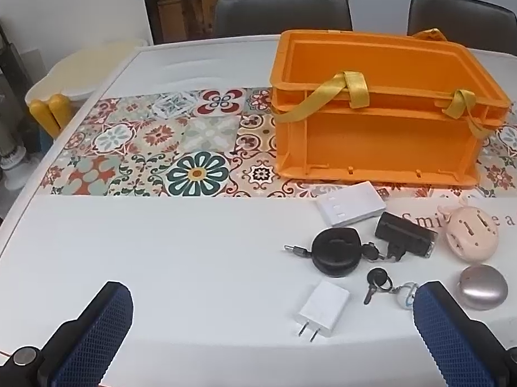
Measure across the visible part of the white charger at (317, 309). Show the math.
Actual span ~ 3.5 cm
Opposite edges: (304, 303), (337, 320)
Apparent span = sqrt((337 - 304)**2 + (320 - 303)**2) = 37 px
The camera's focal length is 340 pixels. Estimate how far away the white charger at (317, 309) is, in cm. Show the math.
Distance from the camera = focal length * actual span / apparent span = 340 * 3.5 / 37 = 32.2 cm
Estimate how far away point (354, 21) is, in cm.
121.4
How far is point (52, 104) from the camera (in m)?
1.240
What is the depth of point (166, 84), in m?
0.696
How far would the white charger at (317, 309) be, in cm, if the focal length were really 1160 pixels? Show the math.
Distance from the camera = focal length * actual span / apparent span = 1160 * 3.5 / 37 = 109.7 cm
